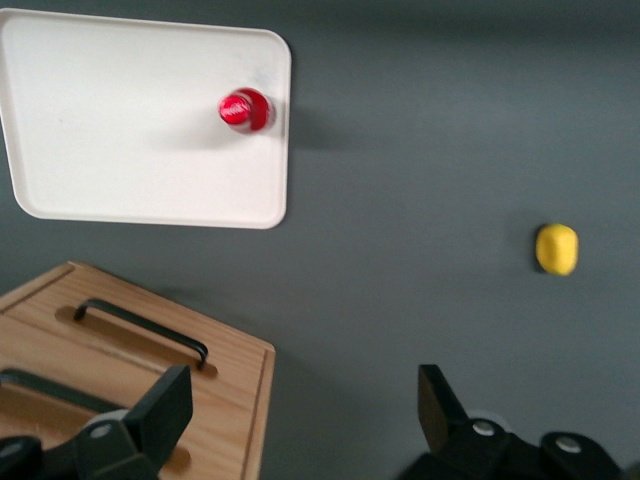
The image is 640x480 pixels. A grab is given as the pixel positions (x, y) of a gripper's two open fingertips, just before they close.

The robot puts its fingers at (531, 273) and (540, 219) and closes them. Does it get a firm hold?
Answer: No

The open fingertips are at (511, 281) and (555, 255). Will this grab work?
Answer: No

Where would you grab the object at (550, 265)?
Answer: [[547, 273], [558, 219]]

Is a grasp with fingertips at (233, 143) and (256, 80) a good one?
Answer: Yes

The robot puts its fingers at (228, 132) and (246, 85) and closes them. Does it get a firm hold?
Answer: Yes

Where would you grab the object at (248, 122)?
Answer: [[242, 138], [250, 84]]

